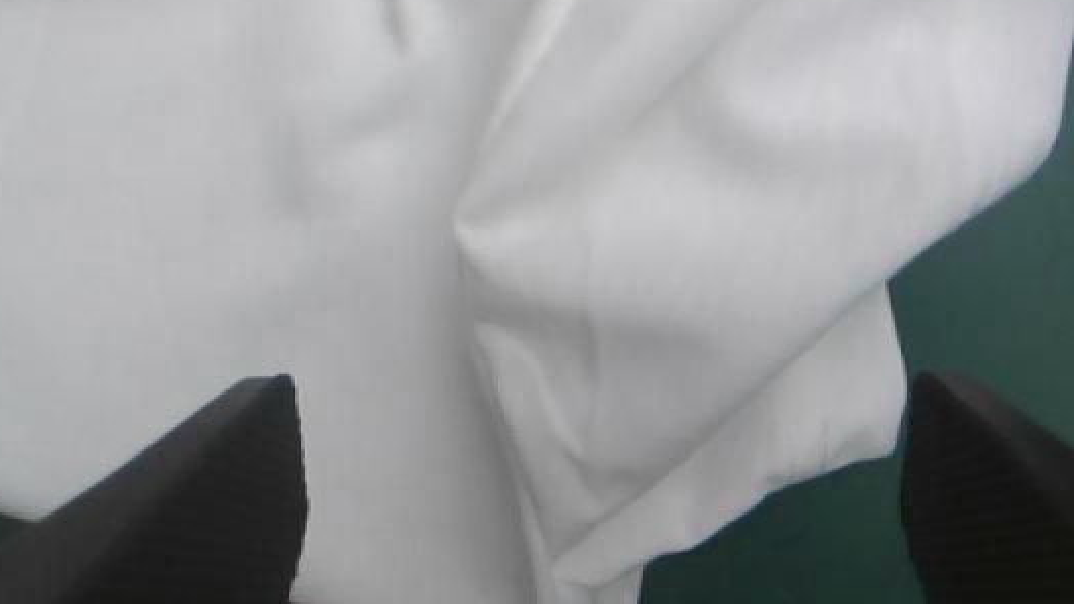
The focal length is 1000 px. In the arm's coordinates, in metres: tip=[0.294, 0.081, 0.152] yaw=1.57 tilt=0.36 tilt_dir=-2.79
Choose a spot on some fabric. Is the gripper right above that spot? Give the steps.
Fabric: pixel (521, 96)
Spot straight below the gripper: (627, 369)
Error right in the picture ≈ -0.019 m
Error up in the picture ≈ 0.045 m
Picture right, in the arm's axes = (cos(yaw), sin(yaw)) = (cos(1.57), sin(1.57)) = (0.001, 1.000)
Picture up, in the arm's axes = (-sin(yaw), cos(yaw)) = (-1.000, 0.001)
Move = error right × picture right + error up × picture up = -0.019 × (0.001, 1.000) + 0.045 × (-1.000, 0.001) = (-0.045, -0.019) m
New position = tip + move = (0.294, 0.081) + (-0.045, -0.019) = (0.249, 0.062) m
Length of the move = √((-0.045)² + (-0.019)²) = 0.049 m
Lined up (within 0.02 m)? 0.049 ≥ 0.02, so no
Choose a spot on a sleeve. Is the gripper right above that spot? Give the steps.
Sleeve: pixel (788, 57)
Spot straight below the gripper: (627, 369)
Error right in the picture ≈ 0.025 m
Error up in the picture ≈ 0.053 m
Picture right, in the arm's axes = (cos(yaw), sin(yaw)) = (cos(1.57), sin(1.57)) = (0.001, 1.000)
Picture up, in the arm's axes = (-sin(yaw), cos(yaw)) = (-1.000, 0.001)
Move = error right × picture right + error up × picture up = 0.025 × (0.001, 1.000) + 0.053 × (-1.000, 0.001) = (-0.053, 0.025) m
New position = tip + move = (0.294, 0.081) + (-0.053, 0.025) = (0.241, 0.106) m
Length of the move = √((-0.053)² + 0.025²) = 0.059 m
Lined up (within 0.02 m)? 0.059 ≥ 0.02, so no
